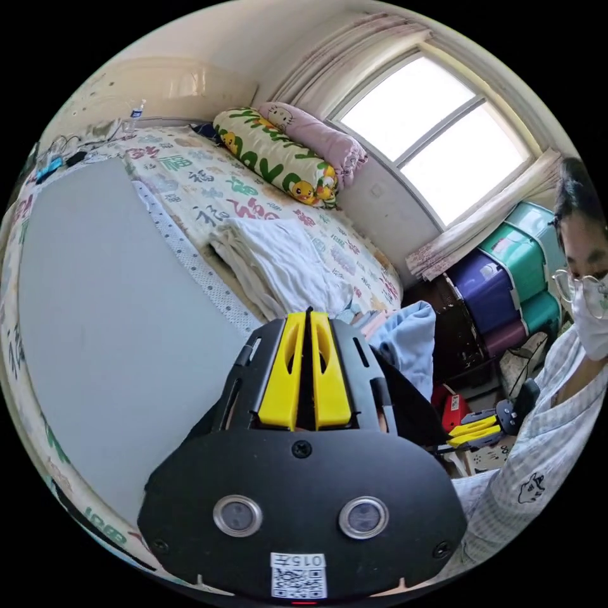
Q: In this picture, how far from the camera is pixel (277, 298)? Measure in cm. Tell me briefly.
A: That's 35.7 centimeters.
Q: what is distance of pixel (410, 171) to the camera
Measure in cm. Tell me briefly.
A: It's about 118.9 centimeters away.
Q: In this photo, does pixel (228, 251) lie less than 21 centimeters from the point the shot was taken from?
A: No.
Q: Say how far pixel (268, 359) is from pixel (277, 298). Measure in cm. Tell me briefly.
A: The distance is about 28.0 centimeters.
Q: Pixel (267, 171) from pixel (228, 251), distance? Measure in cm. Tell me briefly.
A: Around 78.2 centimeters.
